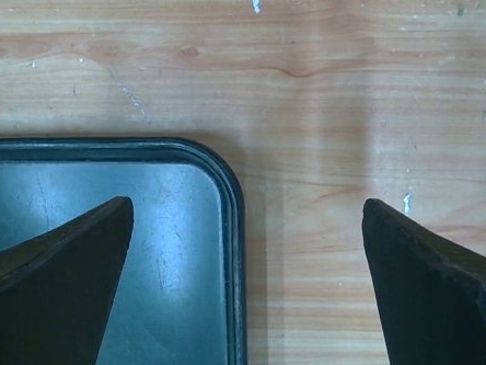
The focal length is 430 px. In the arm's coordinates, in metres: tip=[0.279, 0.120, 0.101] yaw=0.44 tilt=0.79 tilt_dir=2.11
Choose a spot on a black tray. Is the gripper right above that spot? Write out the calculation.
Black tray: pixel (171, 362)
Spot straight below the gripper: (268, 176)
Offset right in the picture ≈ -0.059 m
Offset up in the picture ≈ -0.114 m
Picture right, in the arm's axes = (cos(yaw), sin(yaw)) = (cos(0.44), sin(0.44)) = (0.905, 0.426)
Picture up, in the arm's axes = (-sin(yaw), cos(yaw)) = (-0.426, 0.905)
Move = offset right × picture right + offset up × picture up = -0.059 × (0.905, 0.426) + (-0.114) × (-0.426, 0.905) = (-0.005, -0.128) m
New position = tip + move = (0.279, 0.120) + (-0.005, -0.128) = (0.274, -0.008) m
Length of the move = √((-0.005)² + (-0.128)²) = 0.128 m
Lined up (within 0.02 m)? 0.128 ≥ 0.02, so no
